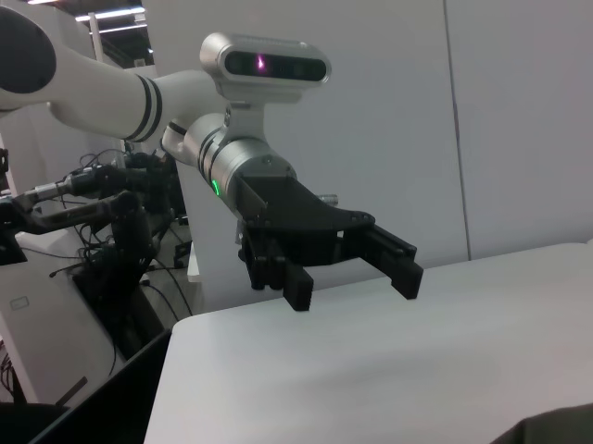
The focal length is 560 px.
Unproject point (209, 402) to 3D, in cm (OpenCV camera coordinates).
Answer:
(-8.8, 17.1, 53.9)

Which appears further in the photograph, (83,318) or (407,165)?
(83,318)

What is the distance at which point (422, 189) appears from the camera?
0.811 m

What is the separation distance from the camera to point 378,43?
0.754 metres

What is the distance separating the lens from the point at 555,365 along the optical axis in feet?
1.636

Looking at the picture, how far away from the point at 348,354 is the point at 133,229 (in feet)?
3.245

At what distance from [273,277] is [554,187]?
0.639 m

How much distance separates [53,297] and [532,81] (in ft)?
4.224

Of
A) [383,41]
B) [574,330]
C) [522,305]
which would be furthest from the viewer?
[383,41]

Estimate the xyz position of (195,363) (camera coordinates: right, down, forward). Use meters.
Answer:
(-0.119, 0.156, 0.631)

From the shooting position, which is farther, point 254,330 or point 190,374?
point 254,330

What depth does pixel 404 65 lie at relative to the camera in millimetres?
764

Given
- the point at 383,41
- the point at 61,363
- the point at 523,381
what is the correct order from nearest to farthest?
the point at 523,381 → the point at 383,41 → the point at 61,363

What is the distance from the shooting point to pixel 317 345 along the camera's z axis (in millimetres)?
624

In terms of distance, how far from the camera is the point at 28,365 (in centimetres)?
140.1

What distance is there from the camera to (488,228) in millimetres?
836

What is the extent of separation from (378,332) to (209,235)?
29.7 centimetres

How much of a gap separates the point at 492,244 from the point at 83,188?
1009mm

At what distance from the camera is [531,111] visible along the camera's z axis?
80.1cm

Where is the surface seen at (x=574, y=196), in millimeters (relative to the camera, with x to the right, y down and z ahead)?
(403, -41, 840)

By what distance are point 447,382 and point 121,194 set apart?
108.5 cm

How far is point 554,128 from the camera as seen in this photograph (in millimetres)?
811

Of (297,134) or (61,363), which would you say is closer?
(297,134)
